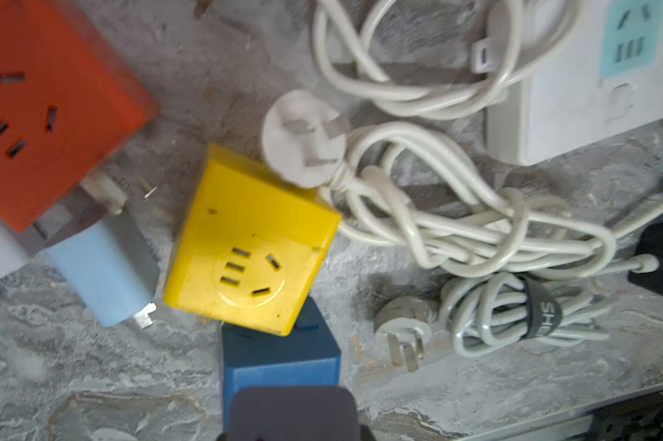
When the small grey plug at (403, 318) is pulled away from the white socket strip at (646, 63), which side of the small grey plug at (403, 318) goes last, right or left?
right
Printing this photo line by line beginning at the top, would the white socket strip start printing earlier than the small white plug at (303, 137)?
yes
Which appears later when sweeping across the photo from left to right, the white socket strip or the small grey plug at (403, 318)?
the white socket strip
